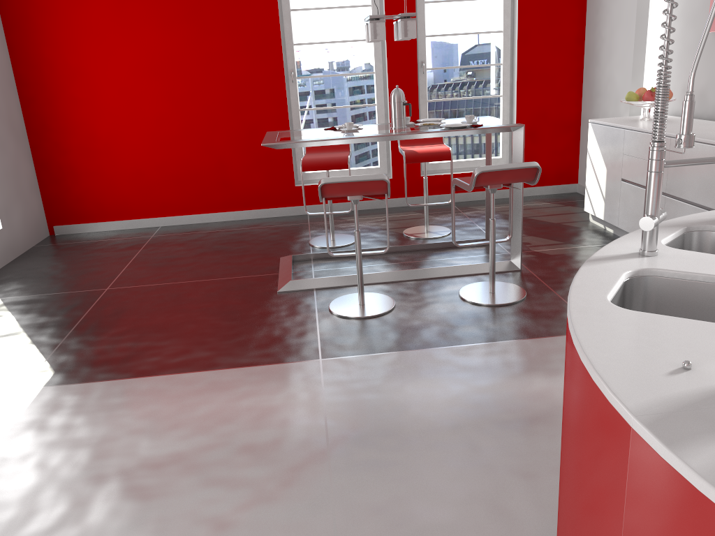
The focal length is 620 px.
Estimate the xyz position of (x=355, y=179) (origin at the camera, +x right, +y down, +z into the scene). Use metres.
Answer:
(-0.01, -0.49, 3.39)

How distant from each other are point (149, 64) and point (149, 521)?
4820 mm

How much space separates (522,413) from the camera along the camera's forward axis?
2602 millimetres

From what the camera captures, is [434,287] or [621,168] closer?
[434,287]

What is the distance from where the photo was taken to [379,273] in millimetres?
4313

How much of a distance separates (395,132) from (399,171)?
7.63 ft

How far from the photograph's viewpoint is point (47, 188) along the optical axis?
6096 mm

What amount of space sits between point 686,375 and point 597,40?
18.5 ft

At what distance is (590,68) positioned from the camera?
609cm

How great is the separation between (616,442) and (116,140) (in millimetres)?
5906

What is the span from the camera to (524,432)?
97.3 inches

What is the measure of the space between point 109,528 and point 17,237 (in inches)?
168

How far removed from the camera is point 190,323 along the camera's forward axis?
3.78m

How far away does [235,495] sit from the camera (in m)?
2.22

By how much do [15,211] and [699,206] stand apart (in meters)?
5.47

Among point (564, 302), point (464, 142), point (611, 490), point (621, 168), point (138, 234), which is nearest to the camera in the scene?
point (611, 490)

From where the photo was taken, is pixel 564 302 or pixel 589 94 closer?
pixel 564 302

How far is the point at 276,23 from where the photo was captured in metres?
5.83

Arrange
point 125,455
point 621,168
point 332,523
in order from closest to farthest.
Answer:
point 332,523 → point 125,455 → point 621,168

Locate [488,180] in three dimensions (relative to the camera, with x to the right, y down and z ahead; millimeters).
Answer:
(742, -497, 3511)

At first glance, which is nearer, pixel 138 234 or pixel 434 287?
pixel 434 287

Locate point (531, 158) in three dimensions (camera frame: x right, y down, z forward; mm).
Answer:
(1819, -1148, 6464)

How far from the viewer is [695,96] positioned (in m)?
4.84
